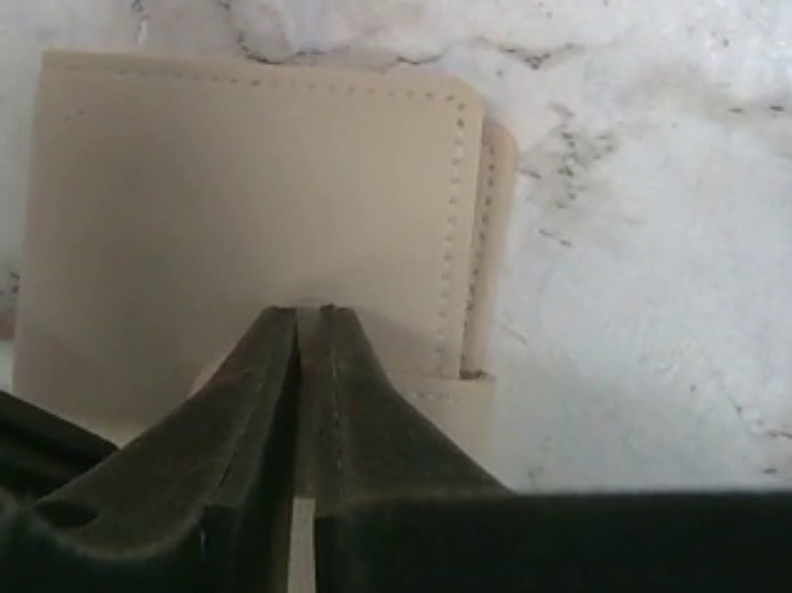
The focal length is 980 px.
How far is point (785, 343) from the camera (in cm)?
15.5
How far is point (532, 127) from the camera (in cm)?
15.9
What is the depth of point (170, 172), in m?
0.155
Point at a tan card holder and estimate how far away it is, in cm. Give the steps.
Position in the image: (204, 189)
Edges: (25, 241), (496, 272)
Size in the image = √((496 - 25)² + (272 - 241)²) = 472 px
Actual size ≈ 7.8 cm
Distance = focal length × actual size / size in the image = 980 × 7.8 / 472 = 16.2 cm
